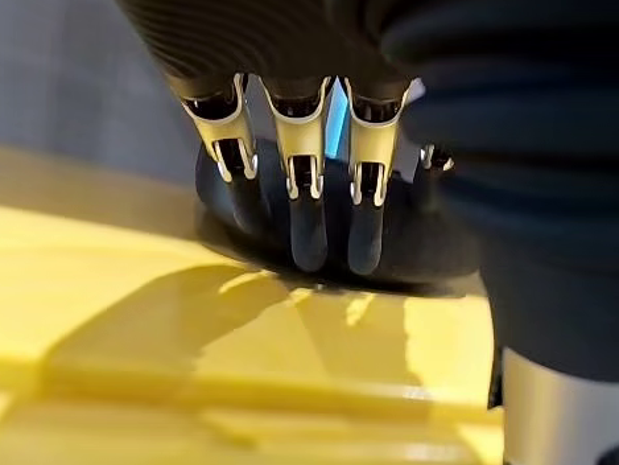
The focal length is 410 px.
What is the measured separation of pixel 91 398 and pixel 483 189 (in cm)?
8.8

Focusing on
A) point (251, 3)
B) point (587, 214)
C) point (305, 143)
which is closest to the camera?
point (587, 214)

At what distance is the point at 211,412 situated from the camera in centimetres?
9.2

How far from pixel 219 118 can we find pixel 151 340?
75mm

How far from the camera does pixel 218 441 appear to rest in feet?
0.28

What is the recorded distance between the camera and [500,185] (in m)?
0.06

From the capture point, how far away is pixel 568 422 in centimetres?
5.9

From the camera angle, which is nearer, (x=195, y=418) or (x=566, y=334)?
(x=566, y=334)

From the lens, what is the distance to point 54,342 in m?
0.10

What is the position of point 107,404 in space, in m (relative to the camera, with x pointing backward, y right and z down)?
(-0.088, -0.044, 0.038)

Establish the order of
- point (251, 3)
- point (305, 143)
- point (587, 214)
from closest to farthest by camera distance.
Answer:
point (587, 214)
point (251, 3)
point (305, 143)

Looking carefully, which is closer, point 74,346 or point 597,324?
point 597,324

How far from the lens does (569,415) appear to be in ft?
0.19

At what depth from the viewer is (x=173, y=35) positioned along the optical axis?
9.0 centimetres

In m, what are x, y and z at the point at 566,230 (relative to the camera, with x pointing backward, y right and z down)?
(-0.051, 0.032, 0.000)

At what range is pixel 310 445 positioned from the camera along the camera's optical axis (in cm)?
9.0

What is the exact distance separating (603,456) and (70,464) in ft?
0.31

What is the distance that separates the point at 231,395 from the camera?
0.316ft

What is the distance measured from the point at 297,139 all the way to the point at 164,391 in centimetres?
9.8

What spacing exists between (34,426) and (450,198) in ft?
0.29

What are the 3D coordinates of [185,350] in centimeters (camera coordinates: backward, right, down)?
(-10.7, -3.3, 3.1)

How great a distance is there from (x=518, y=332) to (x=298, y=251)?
0.13m

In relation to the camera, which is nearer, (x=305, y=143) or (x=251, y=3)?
(x=251, y=3)
